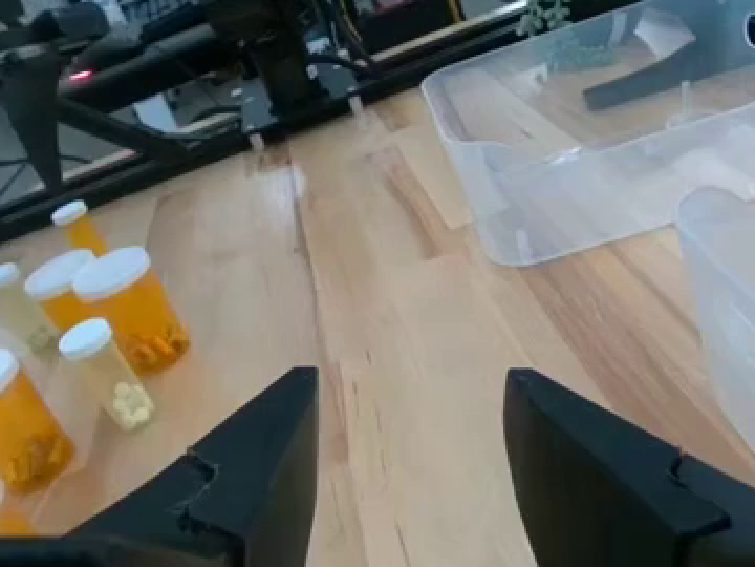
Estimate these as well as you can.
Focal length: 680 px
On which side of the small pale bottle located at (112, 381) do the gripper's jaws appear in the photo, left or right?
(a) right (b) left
a
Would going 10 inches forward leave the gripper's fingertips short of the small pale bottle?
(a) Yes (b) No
b
